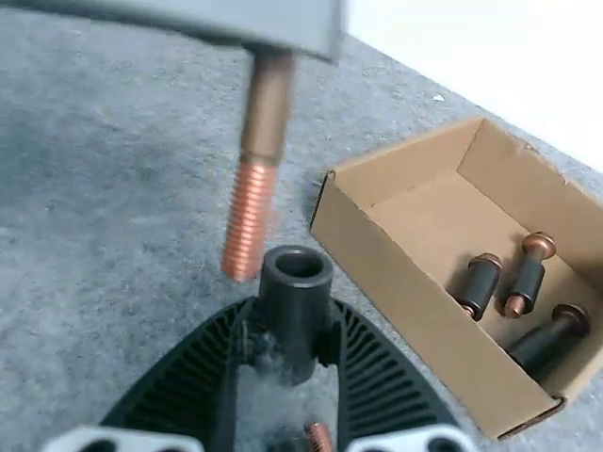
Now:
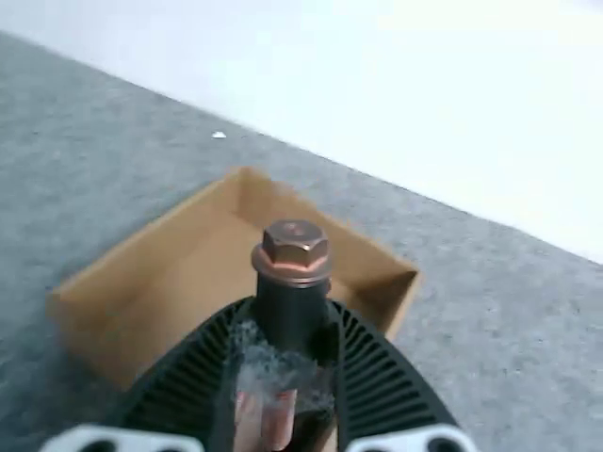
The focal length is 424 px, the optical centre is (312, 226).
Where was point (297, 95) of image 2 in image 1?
[532, 69]
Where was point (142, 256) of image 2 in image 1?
[384, 171]
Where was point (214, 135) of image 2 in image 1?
[434, 96]
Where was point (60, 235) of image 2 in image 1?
[302, 146]
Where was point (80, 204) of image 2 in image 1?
[318, 127]
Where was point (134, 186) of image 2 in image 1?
[361, 123]
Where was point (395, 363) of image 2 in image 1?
on the gripper
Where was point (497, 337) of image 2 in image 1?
out of view
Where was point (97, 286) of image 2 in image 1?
[350, 182]
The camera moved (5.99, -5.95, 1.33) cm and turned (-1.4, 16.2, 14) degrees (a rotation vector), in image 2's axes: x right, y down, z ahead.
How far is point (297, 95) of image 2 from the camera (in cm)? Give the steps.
Same point in image 1: (532, 69)
Lens distortion: small
Without the rotation = (532, 69) rotated by (1.4, -16.2, -14) degrees = (358, 40)
Disparity in x = 358 - 297 = 61 px
Pixels from centre = 358 - 312 = 46 px
Depth = (focal length * move right - pixels from centre * move ahead) / disparity = (424 * 5.99 - 46 * 1.33) / 61 = (2539.76 - 61.18) / 61 = 2478.58 / 61 = 40.6 cm
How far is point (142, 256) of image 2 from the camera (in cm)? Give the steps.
Same point in image 1: (384, 171)
Lens distortion: small
Without the rotation = (384, 171) rotated by (1.4, -16.2, -14) degrees = (248, 160)
Disparity in x = 248 - 142 = 106 px
Pixels from centre = 248 - 312 = -64 px
Depth = (focal length * move right - pixels from centre * move ahead) / disparity = (424 * 5.99 - (-64) * 1.33) / 106 = (2539.76 - (-85.12)) / 106 = 2624.88 / 106 = 24.8 cm
